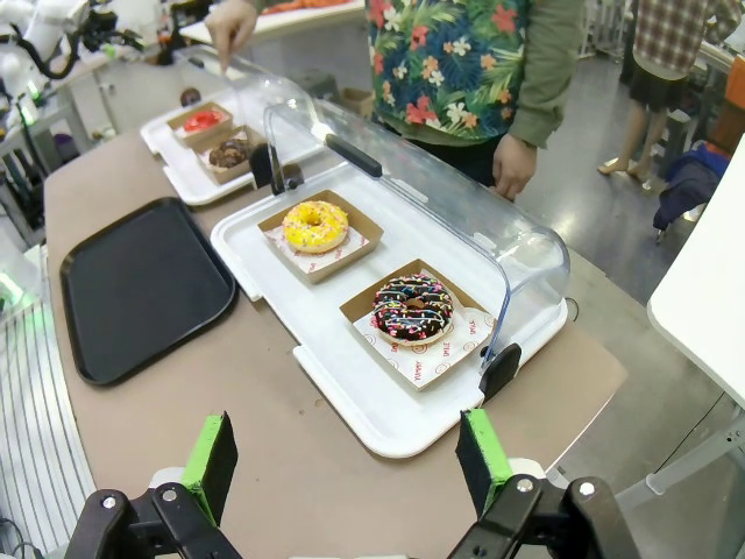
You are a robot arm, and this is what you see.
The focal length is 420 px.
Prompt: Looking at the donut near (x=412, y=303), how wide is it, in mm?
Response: 89

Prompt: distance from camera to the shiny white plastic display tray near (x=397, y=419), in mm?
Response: 421

